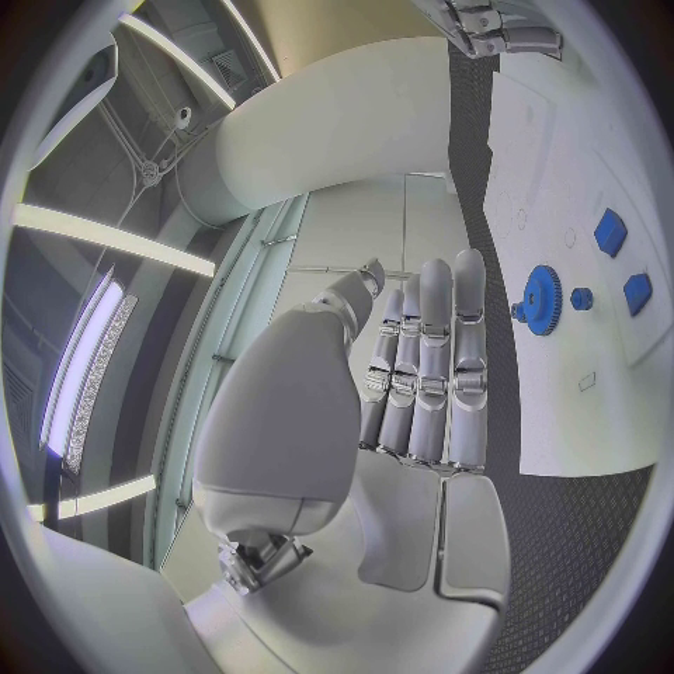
depth reading for pixel (499, 360): 26.4 centimeters
range delta pixel (274, 190) minus pixel (430, 141): 49.6 centimeters
farther target (pixel (330, 160), pixel (260, 232)): pixel (260, 232)
pixel (441, 253) depth estimate: 110.7 centimeters
